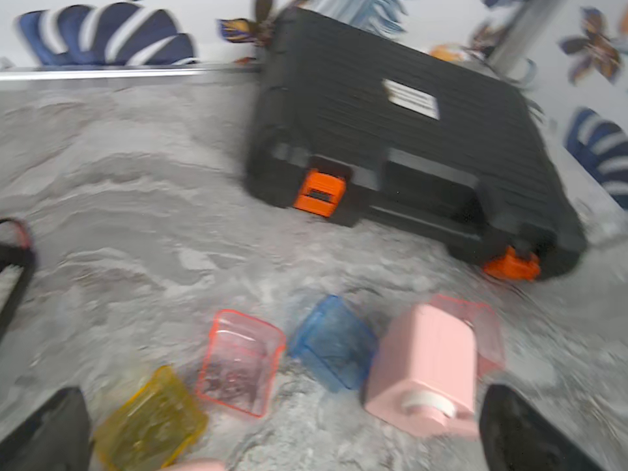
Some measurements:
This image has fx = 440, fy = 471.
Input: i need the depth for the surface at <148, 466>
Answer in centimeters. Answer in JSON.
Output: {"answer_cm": 30.3}
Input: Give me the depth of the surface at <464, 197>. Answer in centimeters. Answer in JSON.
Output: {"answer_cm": 46.7}
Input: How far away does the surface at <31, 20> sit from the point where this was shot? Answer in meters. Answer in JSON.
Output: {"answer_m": 0.421}
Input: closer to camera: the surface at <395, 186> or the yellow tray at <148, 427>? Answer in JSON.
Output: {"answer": "yellow tray at <148, 427>"}
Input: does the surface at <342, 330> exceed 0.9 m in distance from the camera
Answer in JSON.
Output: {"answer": false}
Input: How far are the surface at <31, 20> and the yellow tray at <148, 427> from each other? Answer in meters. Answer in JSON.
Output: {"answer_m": 0.396}
